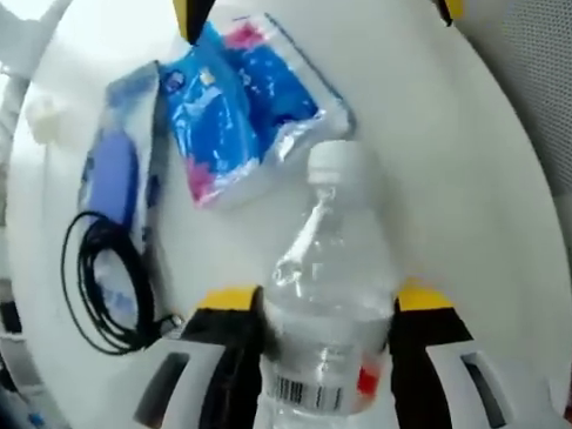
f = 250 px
From the lens, the surface at (411, 236) is about 0.122 metres away.
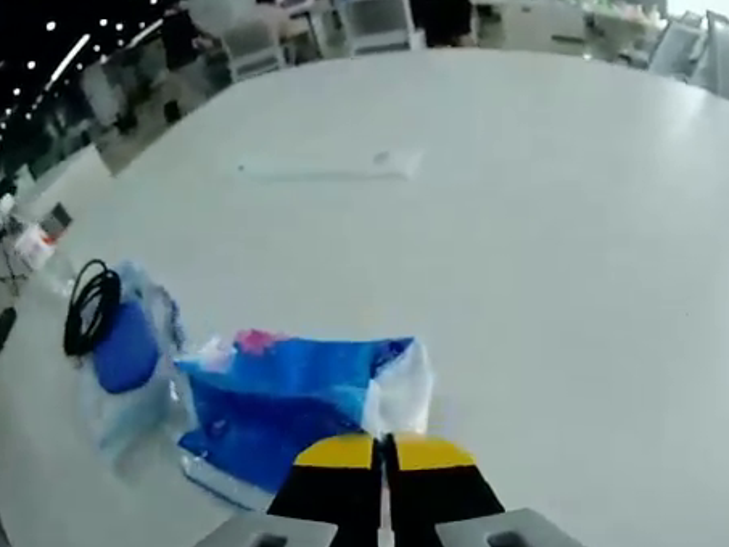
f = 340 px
From the lens, the flat sheet located at (329, 164) is about 0.369 metres away.
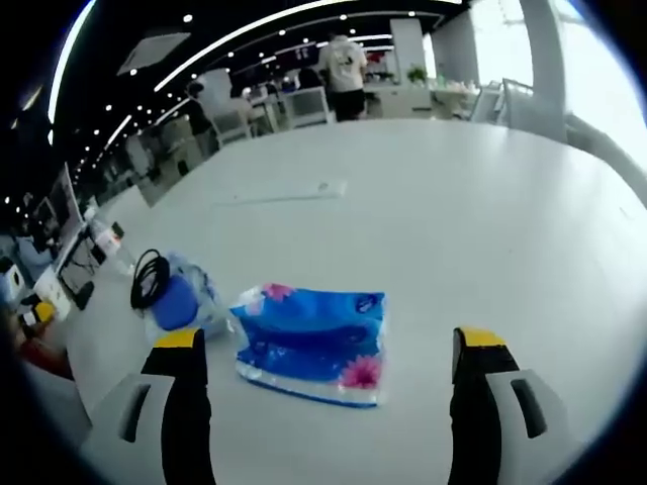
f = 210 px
From the lens, the surface at (193, 102) is about 2.405 metres away.
